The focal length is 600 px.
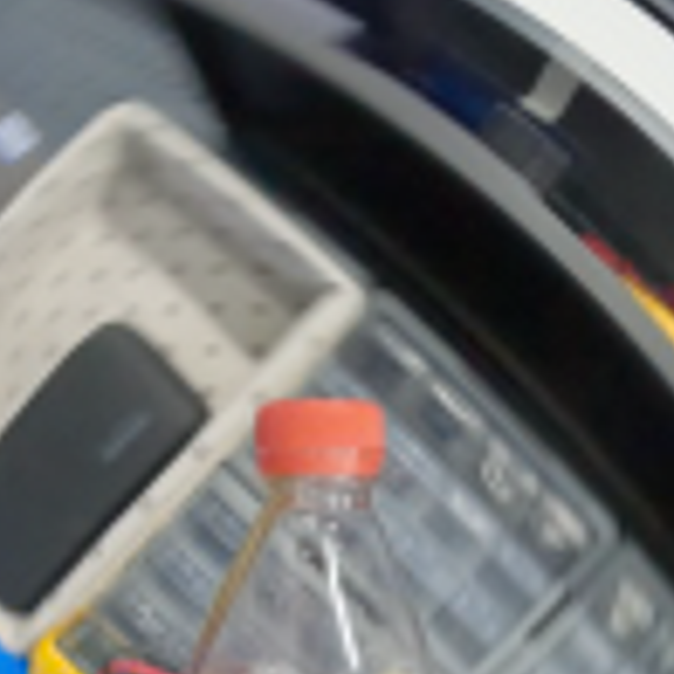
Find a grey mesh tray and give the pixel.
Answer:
[120,333]

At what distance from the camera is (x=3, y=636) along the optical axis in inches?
13.46

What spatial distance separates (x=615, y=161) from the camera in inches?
21.41

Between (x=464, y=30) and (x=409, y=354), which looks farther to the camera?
(x=464, y=30)

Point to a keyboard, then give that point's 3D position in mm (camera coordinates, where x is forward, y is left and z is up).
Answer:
(533, 553), at (437, -158, -164)

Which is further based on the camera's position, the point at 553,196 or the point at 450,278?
the point at 553,196

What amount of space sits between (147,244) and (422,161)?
9.15 inches

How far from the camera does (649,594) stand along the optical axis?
426 mm

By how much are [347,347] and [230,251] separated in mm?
120

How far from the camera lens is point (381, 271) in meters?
0.656

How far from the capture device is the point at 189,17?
43.8cm

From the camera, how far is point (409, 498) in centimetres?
45.1

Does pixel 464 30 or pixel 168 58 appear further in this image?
pixel 168 58

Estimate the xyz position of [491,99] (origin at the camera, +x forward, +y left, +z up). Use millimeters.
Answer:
(547, -150, 242)

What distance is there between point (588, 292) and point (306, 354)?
0.184 meters

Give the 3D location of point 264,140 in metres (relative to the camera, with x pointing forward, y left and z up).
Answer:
(0.656, 0.077, 0.227)

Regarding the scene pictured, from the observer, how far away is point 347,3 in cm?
51.1

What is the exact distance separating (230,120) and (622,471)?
55.3 centimetres

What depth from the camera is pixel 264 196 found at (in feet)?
2.227
